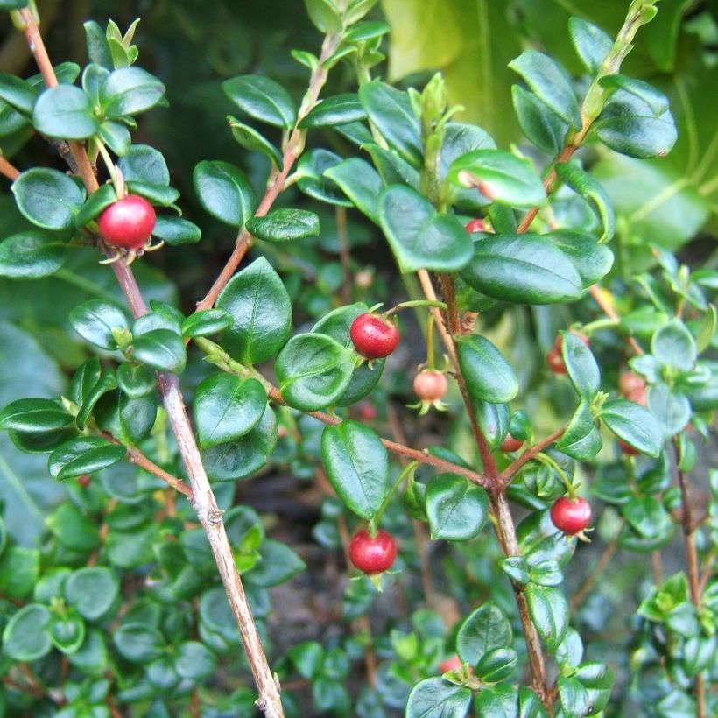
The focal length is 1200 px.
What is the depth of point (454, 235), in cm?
20.0
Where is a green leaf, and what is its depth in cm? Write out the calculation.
Location: (522, 270)
Opposite edges: (470, 261), (580, 281)
Apparent span = sqrt((580 - 470)^2 + (281 - 261)^2) = 112 px
Real span: about 2.0 cm
Distance from the camera = focal length * real span / apparent span = 1200 * 2.0 / 112 = 21.4 cm
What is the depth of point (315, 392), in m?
0.230
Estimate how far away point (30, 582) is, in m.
0.312
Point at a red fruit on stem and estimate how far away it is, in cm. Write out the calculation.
Location: (128, 222)
Opposite edges: (102, 236), (153, 208)
Apparent span = sqrt((153 - 102)^2 + (236 - 208)^2) = 58 px
Real span: about 1.1 cm
Distance from the camera = focal length * real span / apparent span = 1200 * 1.1 / 58 = 22.8 cm
